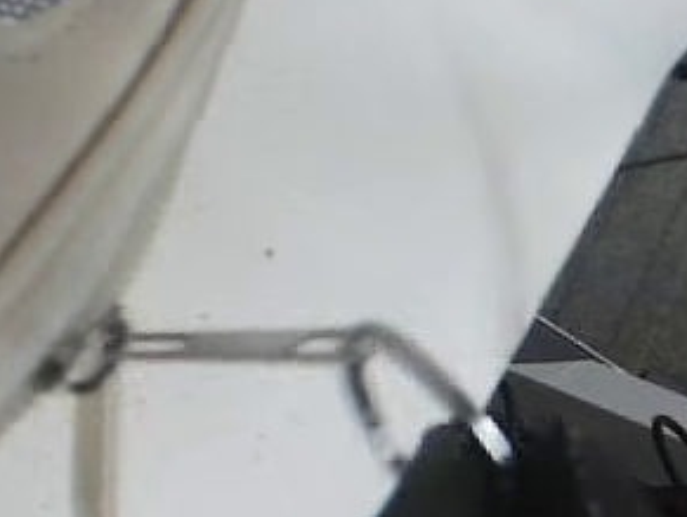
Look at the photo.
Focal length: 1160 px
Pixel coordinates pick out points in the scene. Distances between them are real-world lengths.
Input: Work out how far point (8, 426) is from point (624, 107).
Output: ~174 mm
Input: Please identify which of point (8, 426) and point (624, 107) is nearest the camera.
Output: point (8, 426)
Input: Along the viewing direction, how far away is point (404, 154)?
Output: ~291 mm
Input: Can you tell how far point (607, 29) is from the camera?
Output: ~313 mm
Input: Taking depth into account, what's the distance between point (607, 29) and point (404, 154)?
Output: ~72 mm
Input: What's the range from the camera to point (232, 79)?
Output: ~281 mm
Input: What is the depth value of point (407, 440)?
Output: ~282 mm
